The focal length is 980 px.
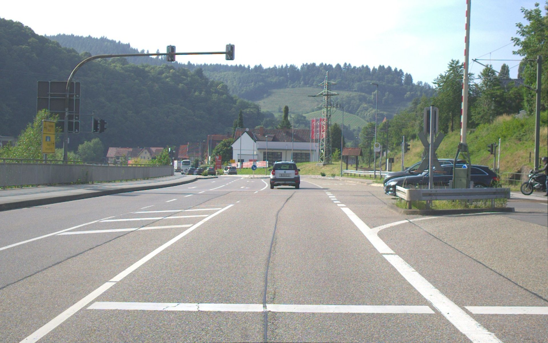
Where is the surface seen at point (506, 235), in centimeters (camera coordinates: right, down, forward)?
(478, 136, 1993)

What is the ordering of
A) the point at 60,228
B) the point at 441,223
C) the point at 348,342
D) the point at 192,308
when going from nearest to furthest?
the point at 348,342 < the point at 192,308 < the point at 60,228 < the point at 441,223

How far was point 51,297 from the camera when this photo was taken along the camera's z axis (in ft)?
34.1

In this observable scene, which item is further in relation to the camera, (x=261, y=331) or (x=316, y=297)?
(x=316, y=297)

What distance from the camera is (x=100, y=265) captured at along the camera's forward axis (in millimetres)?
13504

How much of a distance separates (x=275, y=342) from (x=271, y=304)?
2.23 meters

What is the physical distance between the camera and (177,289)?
11.2 m

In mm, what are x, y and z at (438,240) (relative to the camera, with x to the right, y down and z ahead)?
(3142, 1354, 18437)

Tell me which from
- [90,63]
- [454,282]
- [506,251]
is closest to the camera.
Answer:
[454,282]

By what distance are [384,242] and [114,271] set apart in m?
6.43

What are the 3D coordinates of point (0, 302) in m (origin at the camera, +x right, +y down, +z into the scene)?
(-2.80, 1.37, 10.07)

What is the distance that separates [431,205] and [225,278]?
16.1 m

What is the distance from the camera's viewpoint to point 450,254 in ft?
51.4

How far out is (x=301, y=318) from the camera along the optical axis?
924 cm

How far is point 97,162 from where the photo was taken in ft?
175

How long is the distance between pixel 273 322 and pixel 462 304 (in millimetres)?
2330

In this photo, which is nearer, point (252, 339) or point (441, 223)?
point (252, 339)

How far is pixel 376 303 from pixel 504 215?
56.4 ft

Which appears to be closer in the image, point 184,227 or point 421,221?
point 184,227

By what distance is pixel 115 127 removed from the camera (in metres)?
49.0

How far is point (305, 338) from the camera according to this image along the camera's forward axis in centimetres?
822

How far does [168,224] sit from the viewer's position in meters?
22.2

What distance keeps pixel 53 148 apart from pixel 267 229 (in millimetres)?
25731
